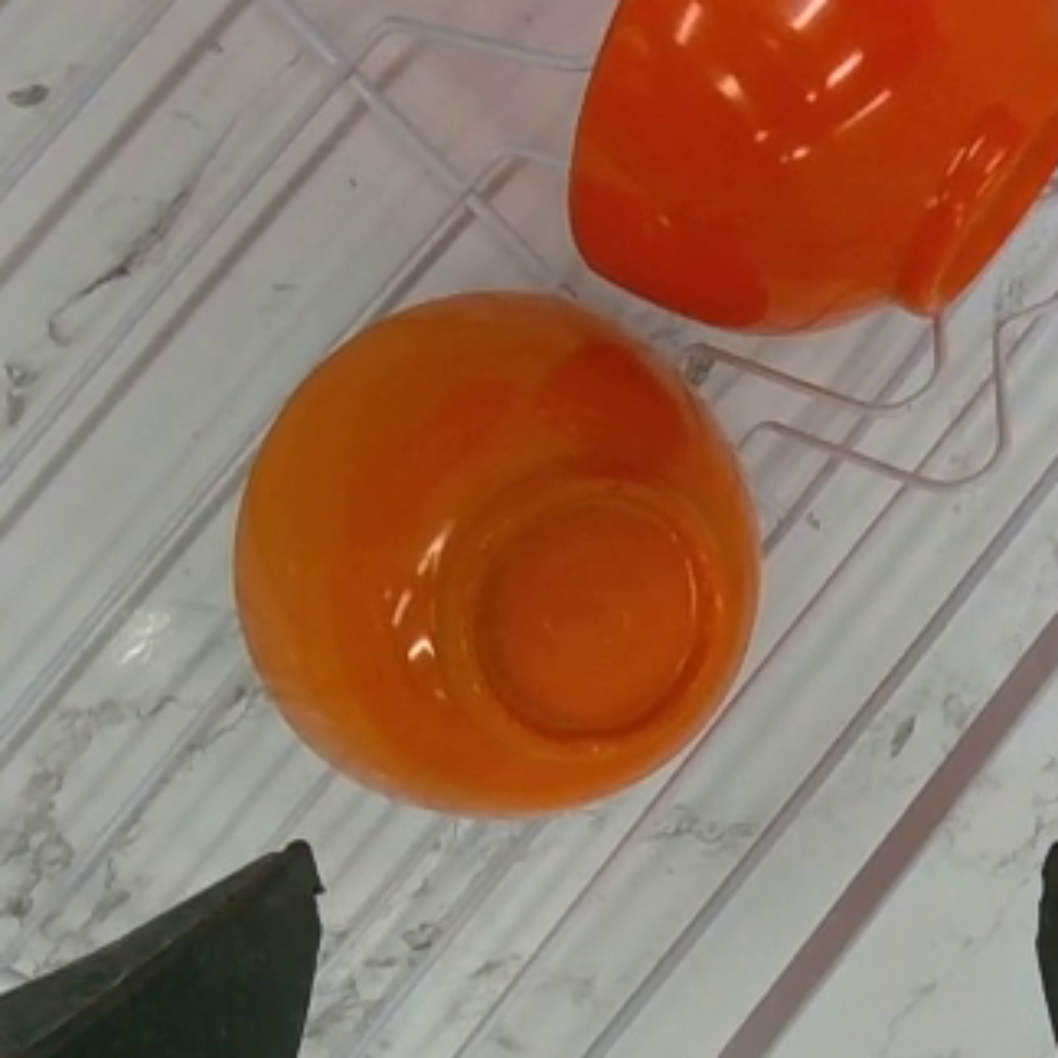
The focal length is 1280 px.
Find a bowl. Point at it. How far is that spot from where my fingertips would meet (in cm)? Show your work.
Where the fingertips would meet: at (673, 887), depth ≈ 14.9 cm
Bowl: at (494, 560), depth ≈ 23.0 cm
Forward = object depth - fingertip depth = 23.0 - 14.9 = 8.1 cm
Right of the fingertips ≈ -3.3 cm
Down from the fingertips ≈ -4.7 cm
Distance = sqrt(forward^2 + right^2 + down^2) = sqrt(8.1^2 + (-3.3)^2 + (-4.7)^2) = 9.9 cm
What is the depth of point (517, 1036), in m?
0.355
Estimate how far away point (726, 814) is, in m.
0.365
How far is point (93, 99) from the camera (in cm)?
25.1
